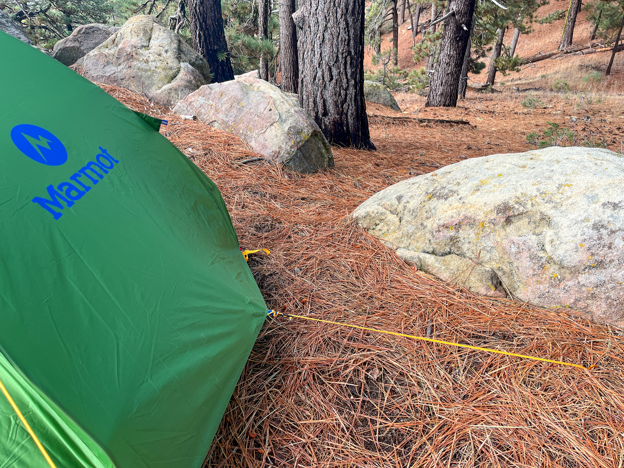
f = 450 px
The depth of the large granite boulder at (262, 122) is 3733 mm.
